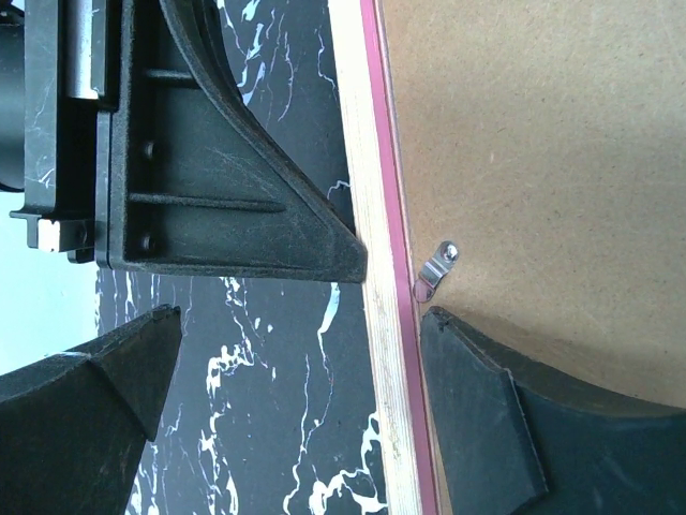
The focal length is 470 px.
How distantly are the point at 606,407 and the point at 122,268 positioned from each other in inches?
5.13

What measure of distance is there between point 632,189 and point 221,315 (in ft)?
0.727

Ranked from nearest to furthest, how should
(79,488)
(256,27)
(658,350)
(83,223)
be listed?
(79,488), (658,350), (83,223), (256,27)

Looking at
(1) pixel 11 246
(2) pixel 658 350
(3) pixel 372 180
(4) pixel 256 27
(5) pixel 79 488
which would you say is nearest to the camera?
(5) pixel 79 488

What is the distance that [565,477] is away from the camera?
0.214ft

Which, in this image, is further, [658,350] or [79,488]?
[658,350]

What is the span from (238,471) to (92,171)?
0.203 m

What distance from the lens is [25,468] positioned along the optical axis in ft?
0.224

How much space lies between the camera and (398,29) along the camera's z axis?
0.516ft

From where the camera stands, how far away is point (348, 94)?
163 mm

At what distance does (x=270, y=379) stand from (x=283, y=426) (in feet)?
0.081

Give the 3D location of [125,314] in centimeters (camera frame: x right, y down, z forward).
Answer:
(-19.1, 5.0, 39.9)

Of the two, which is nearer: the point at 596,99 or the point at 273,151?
the point at 596,99

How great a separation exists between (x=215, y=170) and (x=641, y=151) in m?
0.119

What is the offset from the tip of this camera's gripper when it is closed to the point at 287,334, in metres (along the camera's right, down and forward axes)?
(-0.013, 0.019, 0.081)

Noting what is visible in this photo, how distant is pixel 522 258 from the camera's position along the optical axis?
13.2 centimetres

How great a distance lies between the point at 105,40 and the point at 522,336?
144 millimetres

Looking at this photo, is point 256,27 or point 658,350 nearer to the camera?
point 658,350

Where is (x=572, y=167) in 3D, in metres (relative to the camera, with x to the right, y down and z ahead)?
(0.058, -0.023, 0.121)

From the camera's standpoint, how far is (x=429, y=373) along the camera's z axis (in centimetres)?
14.1

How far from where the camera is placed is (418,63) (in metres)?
0.152

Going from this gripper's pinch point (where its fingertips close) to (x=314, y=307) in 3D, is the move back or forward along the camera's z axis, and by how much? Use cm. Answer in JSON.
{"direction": "forward", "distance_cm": 6.5}

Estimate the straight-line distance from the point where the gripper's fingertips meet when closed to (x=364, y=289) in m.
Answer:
0.028

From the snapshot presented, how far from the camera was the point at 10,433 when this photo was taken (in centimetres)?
6.5

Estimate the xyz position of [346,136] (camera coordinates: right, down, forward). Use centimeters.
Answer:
(0.1, -4.2, 16.4)

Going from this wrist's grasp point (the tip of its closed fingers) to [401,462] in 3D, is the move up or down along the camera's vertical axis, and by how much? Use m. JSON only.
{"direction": "down", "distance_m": 0.050}

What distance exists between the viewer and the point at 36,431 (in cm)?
7.1
